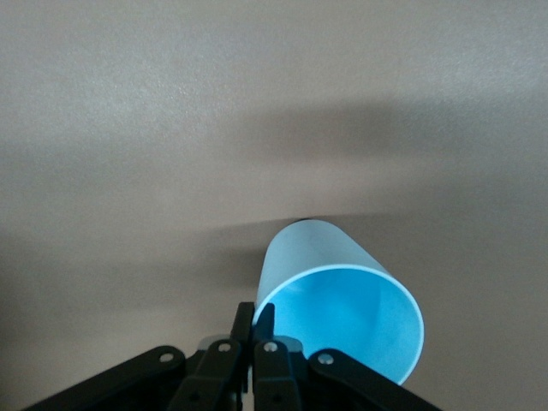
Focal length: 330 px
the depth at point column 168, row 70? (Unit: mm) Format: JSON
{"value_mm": 189}
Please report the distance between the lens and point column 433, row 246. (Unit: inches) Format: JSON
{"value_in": 8.7}
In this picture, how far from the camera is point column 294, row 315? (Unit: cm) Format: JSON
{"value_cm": 20.6}
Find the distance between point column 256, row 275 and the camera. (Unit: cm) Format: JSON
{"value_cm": 22.7}
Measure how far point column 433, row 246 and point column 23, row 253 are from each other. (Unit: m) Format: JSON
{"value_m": 0.276}
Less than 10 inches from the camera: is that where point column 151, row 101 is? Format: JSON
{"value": true}
